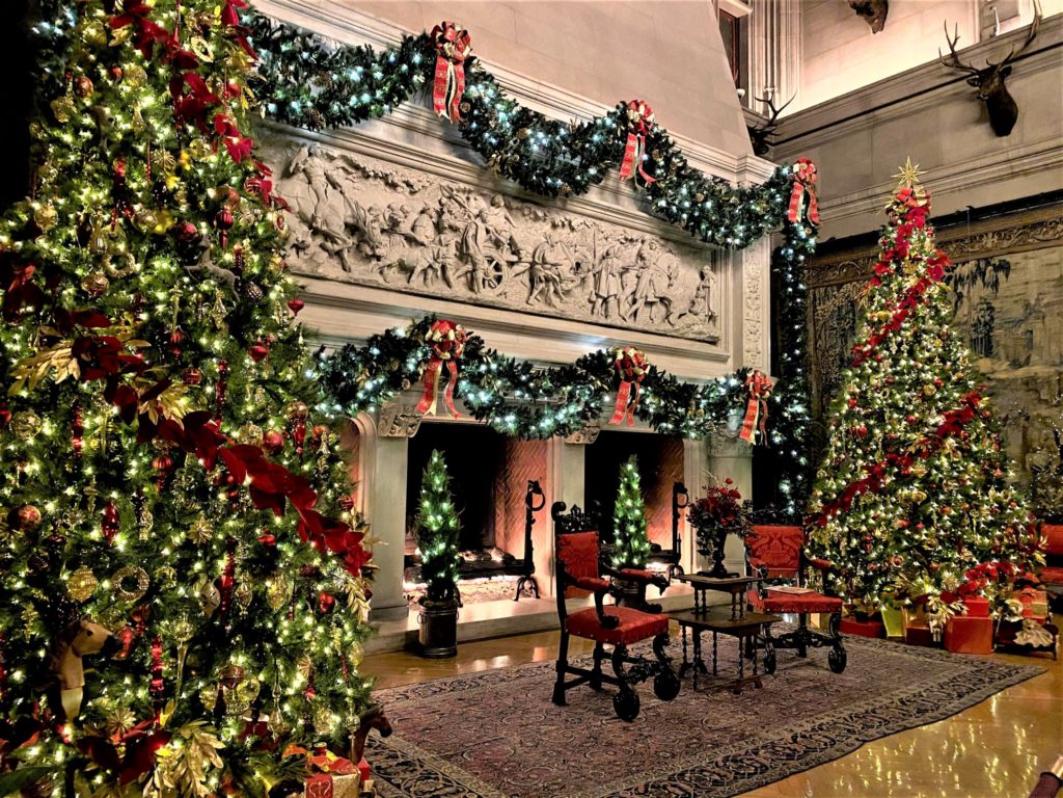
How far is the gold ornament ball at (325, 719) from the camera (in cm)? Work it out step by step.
Edge pixels: (326, 702), (326, 736)
Real size ≈ 13.6 cm
Apparent size = 736 - 702 = 34 px
Focal length ≈ 750 px
Distance from the camera = focal length × real size / apparent size = 750 × 13.6 / 34 = 300.0 cm
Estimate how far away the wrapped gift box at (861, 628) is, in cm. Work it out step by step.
Edge pixels: (840, 625), (882, 630)
Real size ≈ 39.8 cm
Apparent size = √((882 - 840)² + (630 - 625)²) = 42 px
Distance from the camera = focal length × real size / apparent size = 750 × 39.8 / 42 = 710.7 cm
